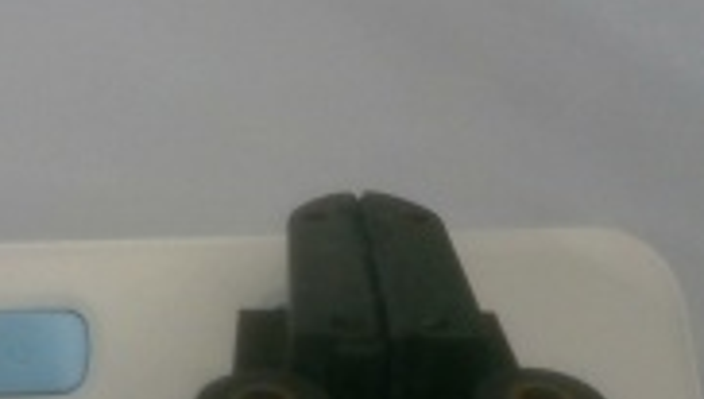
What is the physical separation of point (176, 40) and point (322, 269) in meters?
0.09

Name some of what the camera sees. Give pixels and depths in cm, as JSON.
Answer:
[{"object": "power strip", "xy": [102, 327], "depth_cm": 11.1}]

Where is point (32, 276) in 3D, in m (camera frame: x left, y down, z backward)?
(0.044, 0.011, -0.112)

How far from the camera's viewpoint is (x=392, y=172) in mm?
157

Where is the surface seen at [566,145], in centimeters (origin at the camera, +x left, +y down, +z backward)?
(-4.0, -1.0, -16.2)

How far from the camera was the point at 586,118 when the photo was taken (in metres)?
0.17

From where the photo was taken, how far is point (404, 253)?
0.301ft

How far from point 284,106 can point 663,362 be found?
7.9 centimetres

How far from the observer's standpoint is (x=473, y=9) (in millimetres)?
169

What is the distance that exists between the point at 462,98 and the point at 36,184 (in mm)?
81

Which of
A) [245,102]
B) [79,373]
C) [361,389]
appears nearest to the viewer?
[361,389]

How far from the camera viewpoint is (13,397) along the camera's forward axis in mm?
107

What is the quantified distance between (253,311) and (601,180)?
81 millimetres

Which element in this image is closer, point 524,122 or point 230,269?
point 230,269

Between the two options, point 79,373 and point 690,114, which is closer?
point 79,373

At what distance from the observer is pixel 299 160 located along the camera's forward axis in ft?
0.51

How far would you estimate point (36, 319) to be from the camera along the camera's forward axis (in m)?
0.11

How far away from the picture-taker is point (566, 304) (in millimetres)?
120
